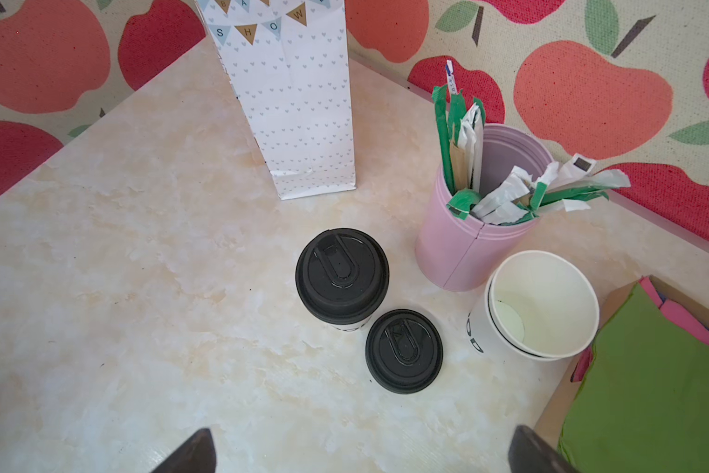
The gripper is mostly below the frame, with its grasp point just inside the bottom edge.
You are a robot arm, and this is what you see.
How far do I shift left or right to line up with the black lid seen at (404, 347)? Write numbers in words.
right: fifty-three millimetres
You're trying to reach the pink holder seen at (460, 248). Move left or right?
right
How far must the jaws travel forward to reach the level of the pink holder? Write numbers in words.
two hundred seventeen millimetres
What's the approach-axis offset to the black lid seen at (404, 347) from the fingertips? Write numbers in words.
two hundred fourteen millimetres
